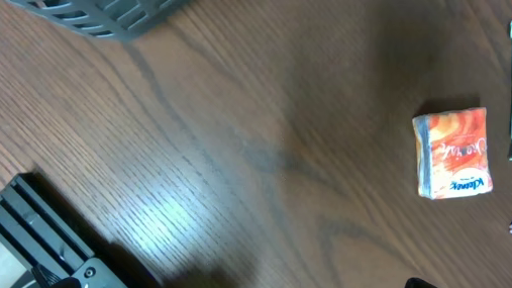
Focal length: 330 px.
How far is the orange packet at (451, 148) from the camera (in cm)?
27.9
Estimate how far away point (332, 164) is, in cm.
30.8
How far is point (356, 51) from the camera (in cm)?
30.0
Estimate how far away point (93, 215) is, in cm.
32.3
